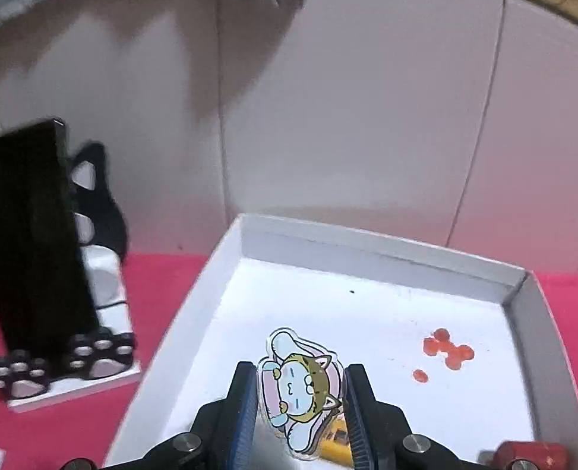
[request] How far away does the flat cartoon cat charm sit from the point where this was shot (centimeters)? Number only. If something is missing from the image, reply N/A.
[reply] 10.6
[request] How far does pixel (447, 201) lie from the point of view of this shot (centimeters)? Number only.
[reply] 28.5
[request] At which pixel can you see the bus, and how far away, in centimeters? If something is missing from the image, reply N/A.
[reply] N/A
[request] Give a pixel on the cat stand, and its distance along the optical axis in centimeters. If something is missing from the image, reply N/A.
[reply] (109, 221), 24.0 centimeters
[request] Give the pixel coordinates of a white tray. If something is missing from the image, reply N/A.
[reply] (381, 251)
